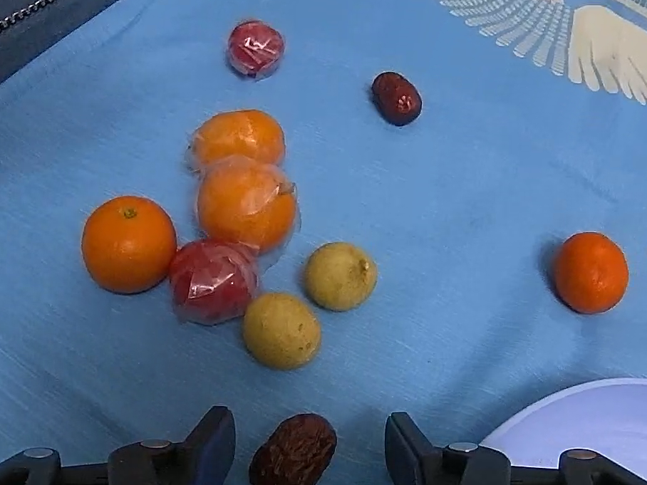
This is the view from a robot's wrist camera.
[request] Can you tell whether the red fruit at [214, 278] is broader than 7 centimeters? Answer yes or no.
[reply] No
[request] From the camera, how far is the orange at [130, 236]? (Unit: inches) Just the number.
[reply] 7.4
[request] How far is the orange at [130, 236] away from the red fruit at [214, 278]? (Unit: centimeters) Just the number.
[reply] 3.6
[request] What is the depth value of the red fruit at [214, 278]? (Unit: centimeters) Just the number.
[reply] 18.6
